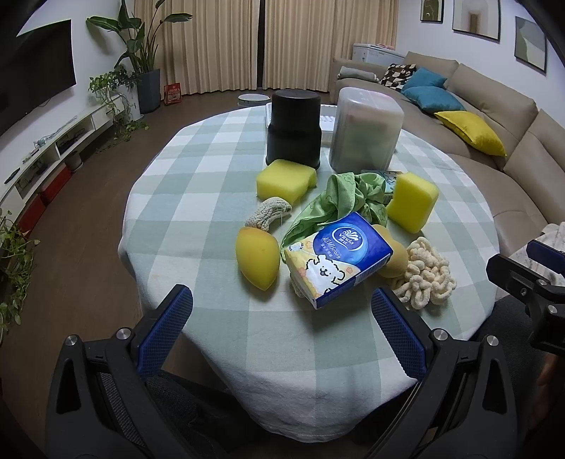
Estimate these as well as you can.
i need the depth for pixel (139, 174)
Give it in feet. Tell me briefly.
Pixel (139, 174) is at a depth of 3.8 feet.
What is the depth value of pixel (374, 77) in feet? Tell me briefly.
The z-distance from the camera to pixel (374, 77) is 5.3 feet.
Please tell me the depth of pixel (213, 202) as seen from the camera. Give it in feet. Tell me briefly.
The depth of pixel (213, 202) is 0.9 feet.
